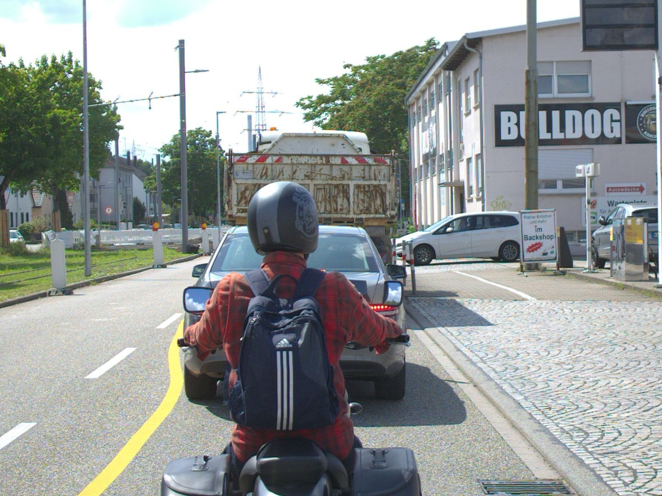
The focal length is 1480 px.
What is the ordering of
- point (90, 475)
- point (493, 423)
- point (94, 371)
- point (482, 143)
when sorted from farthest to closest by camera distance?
1. point (482, 143)
2. point (94, 371)
3. point (493, 423)
4. point (90, 475)

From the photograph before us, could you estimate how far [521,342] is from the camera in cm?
1749

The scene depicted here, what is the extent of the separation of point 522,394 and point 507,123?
37.3m

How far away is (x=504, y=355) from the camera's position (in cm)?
1596

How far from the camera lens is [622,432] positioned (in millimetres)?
10224

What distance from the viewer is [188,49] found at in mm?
70053

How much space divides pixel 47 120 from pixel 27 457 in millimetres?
65167

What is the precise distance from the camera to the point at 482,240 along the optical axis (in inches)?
1822

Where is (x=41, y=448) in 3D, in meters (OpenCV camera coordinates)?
(-1.95, 1.34, 9.96)

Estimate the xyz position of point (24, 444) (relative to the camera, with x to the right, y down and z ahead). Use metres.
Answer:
(-2.09, 1.33, 10.10)

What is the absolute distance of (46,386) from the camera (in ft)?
44.1

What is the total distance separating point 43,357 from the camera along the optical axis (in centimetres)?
1646

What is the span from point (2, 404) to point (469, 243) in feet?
114

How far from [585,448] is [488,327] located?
10.1 meters

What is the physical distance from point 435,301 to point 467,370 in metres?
10.5

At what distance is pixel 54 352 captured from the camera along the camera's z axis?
17.0m

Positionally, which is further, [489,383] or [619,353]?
[619,353]

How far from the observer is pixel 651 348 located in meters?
16.1

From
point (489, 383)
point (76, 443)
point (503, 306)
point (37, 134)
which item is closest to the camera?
point (76, 443)

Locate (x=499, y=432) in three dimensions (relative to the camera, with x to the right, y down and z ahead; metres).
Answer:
(1.23, 1.34, 10.79)

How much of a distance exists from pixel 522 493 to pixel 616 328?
10453 mm

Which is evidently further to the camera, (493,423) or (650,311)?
(650,311)

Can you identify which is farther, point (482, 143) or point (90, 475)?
point (482, 143)
